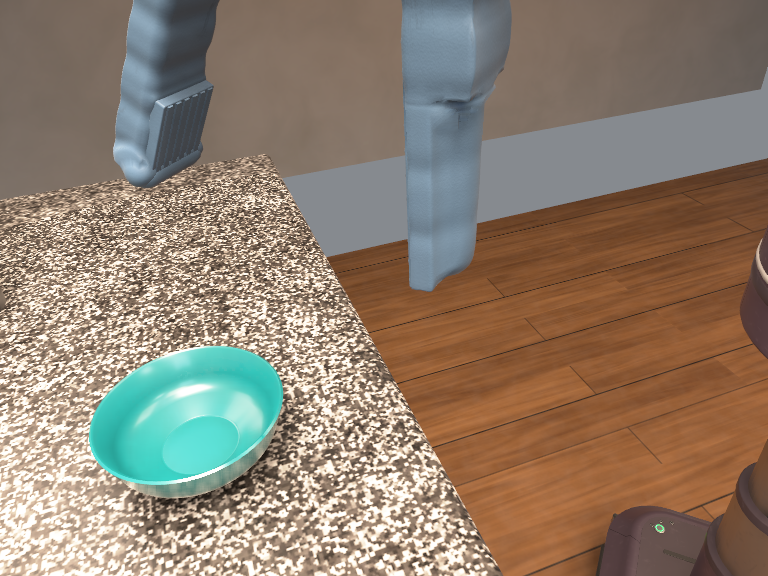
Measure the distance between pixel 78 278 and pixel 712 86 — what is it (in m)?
4.286

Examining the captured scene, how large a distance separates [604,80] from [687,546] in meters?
3.121

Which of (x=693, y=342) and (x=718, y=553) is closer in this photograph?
(x=718, y=553)

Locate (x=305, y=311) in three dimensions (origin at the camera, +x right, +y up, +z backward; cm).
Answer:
(-9.5, -2.8, -72.7)

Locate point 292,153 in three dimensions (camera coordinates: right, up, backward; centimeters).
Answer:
(-48.9, 71.9, -322.2)

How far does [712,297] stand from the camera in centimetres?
220.6

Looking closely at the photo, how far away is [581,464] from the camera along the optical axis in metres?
1.619

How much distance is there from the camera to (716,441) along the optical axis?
166.2 centimetres

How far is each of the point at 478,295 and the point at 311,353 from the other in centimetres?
168.2

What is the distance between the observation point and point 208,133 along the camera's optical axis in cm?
301.7

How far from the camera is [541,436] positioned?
67.14 inches

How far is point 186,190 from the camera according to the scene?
1.033 meters

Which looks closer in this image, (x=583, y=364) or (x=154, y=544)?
(x=154, y=544)

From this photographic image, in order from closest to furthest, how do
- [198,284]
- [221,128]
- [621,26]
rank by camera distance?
[198,284] → [221,128] → [621,26]

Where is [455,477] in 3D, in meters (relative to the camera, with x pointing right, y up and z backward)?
(0.190, -0.504, -1.604)

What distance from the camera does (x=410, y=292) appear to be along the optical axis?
232.2 cm

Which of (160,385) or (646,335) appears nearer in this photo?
(160,385)

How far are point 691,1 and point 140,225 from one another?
380.0 centimetres

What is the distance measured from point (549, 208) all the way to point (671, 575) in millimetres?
1937

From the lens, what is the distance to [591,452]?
1.651 m

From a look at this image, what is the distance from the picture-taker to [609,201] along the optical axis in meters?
2.869

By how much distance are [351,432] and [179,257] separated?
42.1cm

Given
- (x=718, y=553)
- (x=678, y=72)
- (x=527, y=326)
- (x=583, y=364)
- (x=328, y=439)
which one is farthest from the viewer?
(x=678, y=72)
